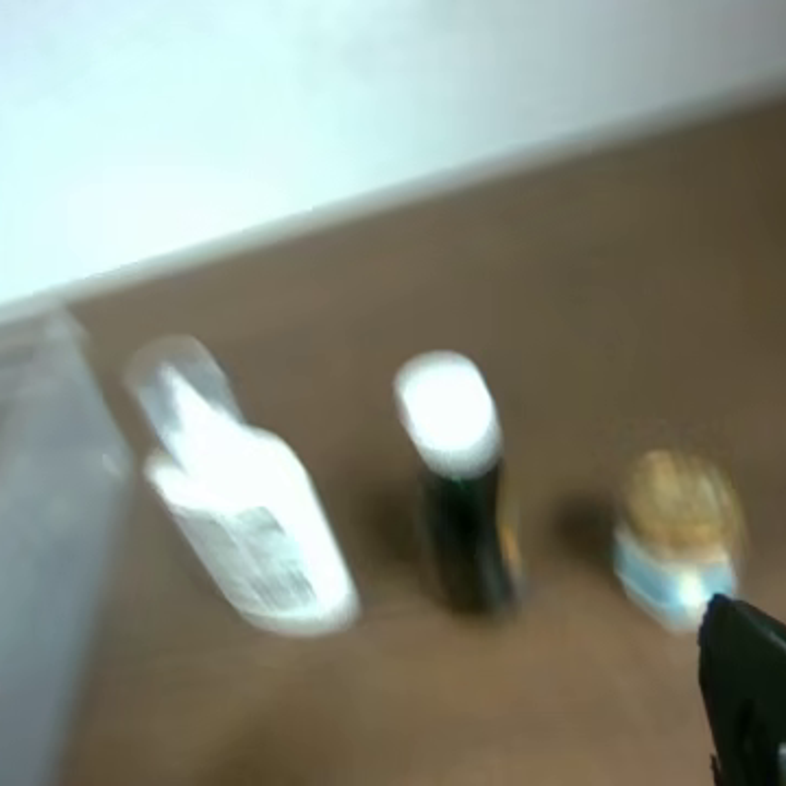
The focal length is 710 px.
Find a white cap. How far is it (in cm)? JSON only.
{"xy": [439, 389], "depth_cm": 26.0}
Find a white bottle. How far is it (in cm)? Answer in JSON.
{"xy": [228, 477], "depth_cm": 26.9}
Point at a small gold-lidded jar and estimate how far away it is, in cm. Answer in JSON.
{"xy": [677, 536], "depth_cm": 25.4}
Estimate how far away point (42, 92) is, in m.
0.555
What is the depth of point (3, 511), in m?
0.290
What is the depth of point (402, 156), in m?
0.602
